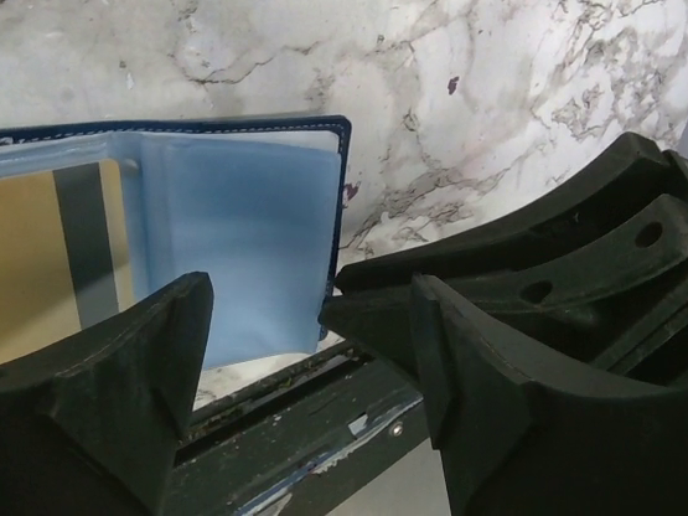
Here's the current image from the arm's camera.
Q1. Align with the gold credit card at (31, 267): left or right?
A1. Left.

